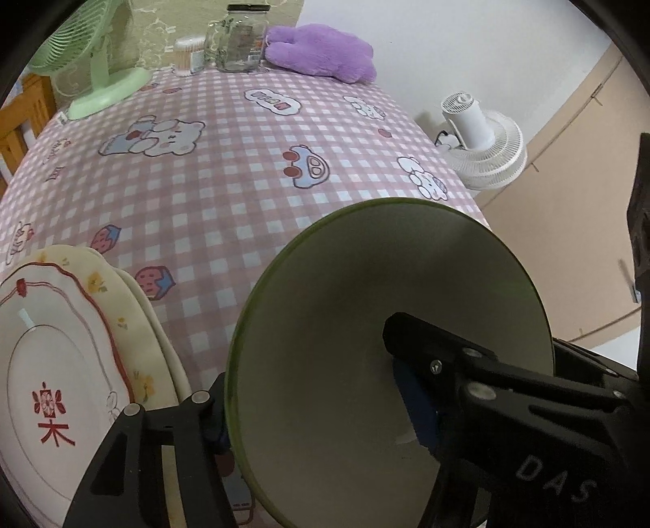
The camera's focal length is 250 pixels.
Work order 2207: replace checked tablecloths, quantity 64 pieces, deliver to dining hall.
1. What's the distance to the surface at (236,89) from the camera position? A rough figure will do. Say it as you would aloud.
twenty-six centimetres
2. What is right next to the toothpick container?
a glass jar
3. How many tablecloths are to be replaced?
64 pieces
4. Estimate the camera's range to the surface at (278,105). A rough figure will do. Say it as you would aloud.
twenty-six centimetres
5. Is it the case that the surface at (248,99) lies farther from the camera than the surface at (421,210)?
yes
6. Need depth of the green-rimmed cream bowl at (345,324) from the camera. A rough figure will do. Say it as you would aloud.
eleven centimetres
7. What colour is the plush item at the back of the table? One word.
Purple
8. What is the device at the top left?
a green fan
